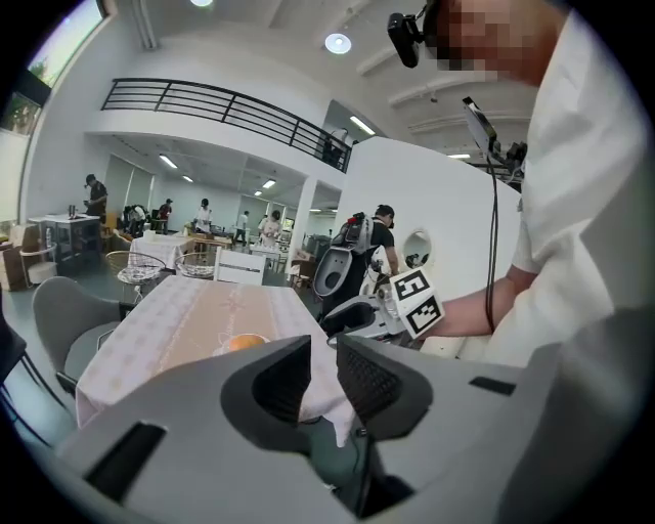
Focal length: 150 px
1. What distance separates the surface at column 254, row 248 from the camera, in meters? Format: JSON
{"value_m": 3.295}
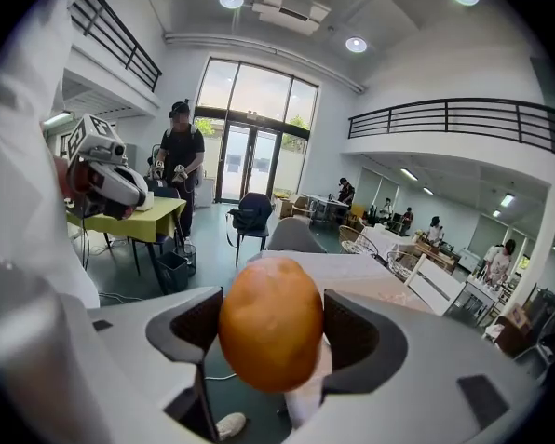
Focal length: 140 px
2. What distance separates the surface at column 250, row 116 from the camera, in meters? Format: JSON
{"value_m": 3.460}
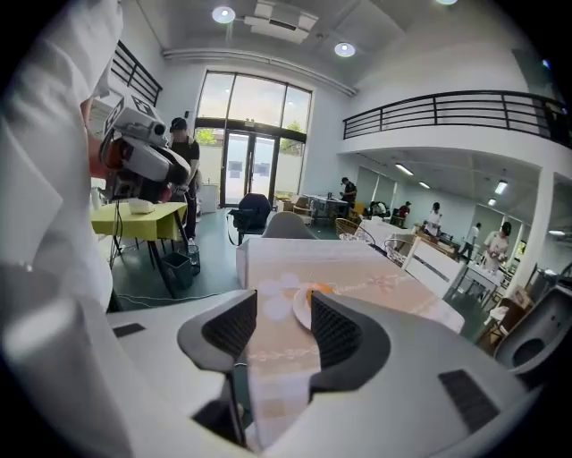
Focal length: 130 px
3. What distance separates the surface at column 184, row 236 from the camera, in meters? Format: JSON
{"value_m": 1.330}
